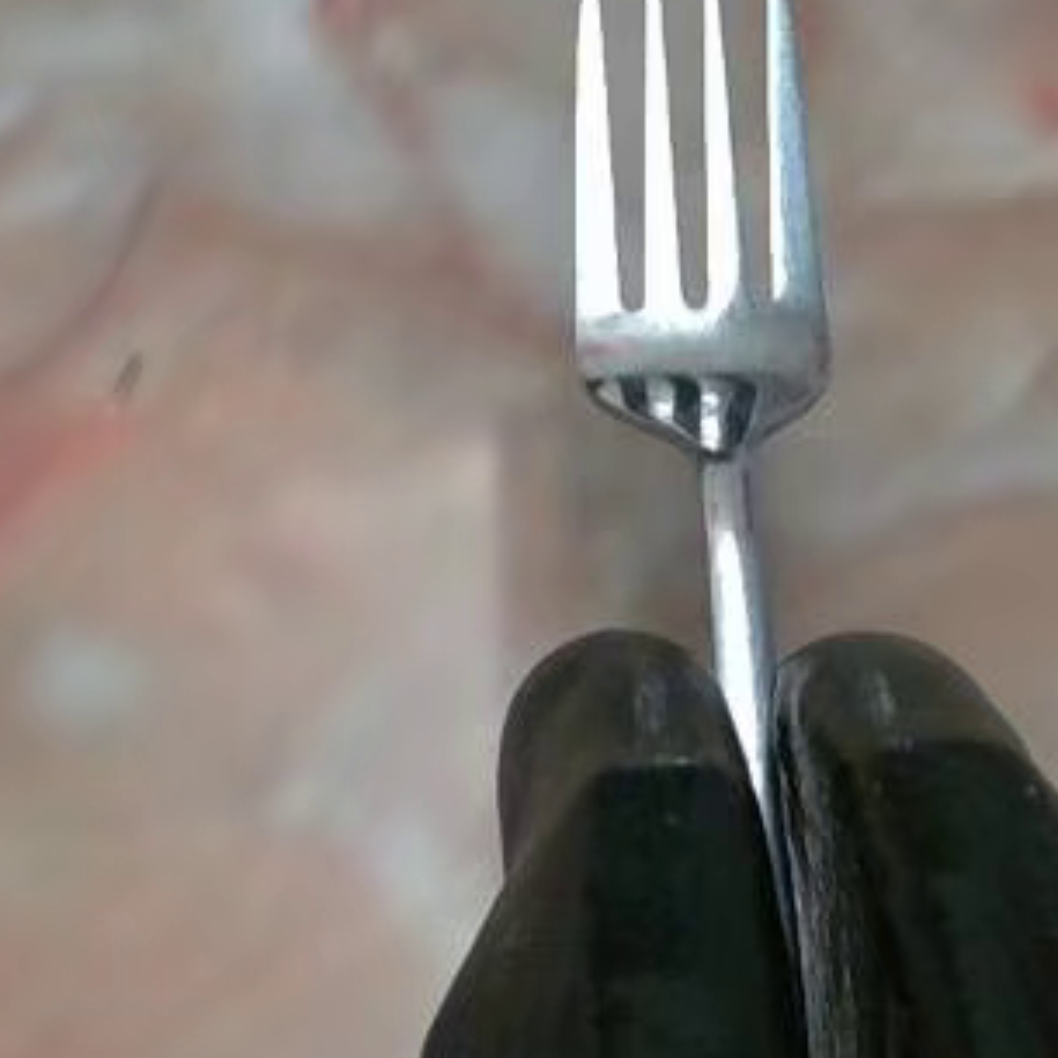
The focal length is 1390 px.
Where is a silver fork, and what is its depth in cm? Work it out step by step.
Pixel: (733, 365)
Edges: (605, 409), (806, 409)
Size in pixels = 806 - 605 = 201 px
True size ≈ 1.9 cm
Depth = focal length × true size / size in pixels = 1390 × 1.9 / 201 = 13.1 cm
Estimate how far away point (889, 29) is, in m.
0.174
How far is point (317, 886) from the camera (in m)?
0.123
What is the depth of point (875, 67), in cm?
16.8
